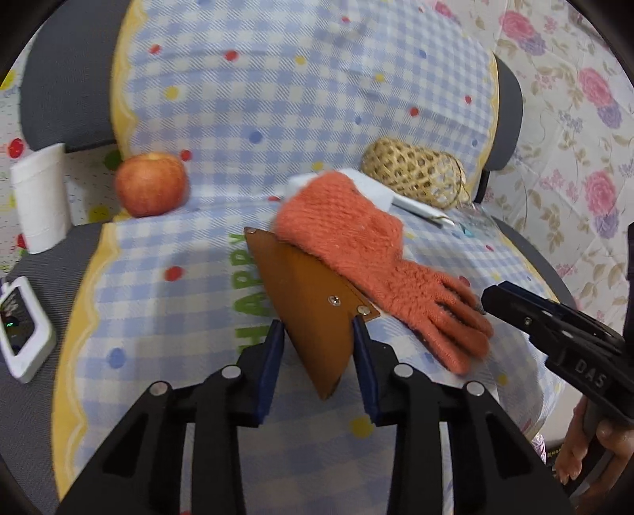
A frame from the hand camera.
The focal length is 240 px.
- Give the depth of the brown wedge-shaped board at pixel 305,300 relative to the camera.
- About 12.6 cm from the camera.
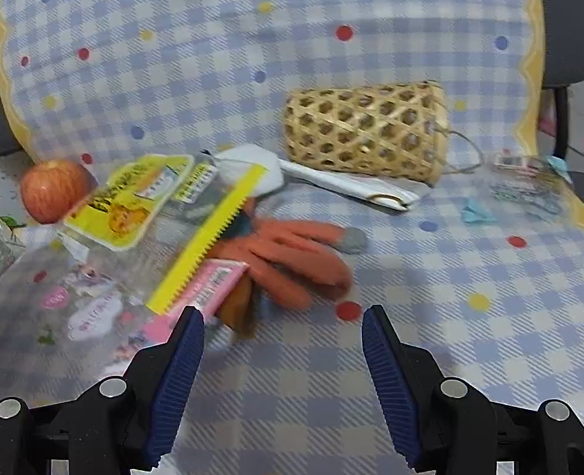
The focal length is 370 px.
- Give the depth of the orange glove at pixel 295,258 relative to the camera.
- About 21.1 cm from the camera.
